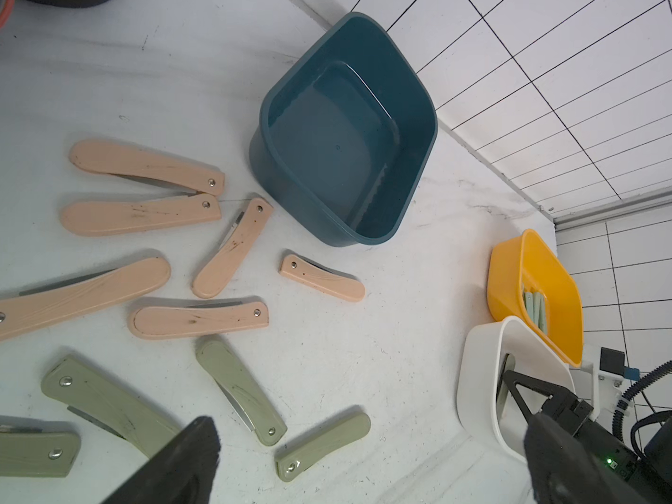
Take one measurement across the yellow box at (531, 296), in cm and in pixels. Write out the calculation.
Actual span ≈ 24.9 cm
Edges: (494, 247), (580, 361)
Span in the image = √((580 − 494)² + (361 − 247)²) = 143 px
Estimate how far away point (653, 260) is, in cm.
68.6
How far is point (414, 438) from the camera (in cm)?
37.2
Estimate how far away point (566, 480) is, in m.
0.075
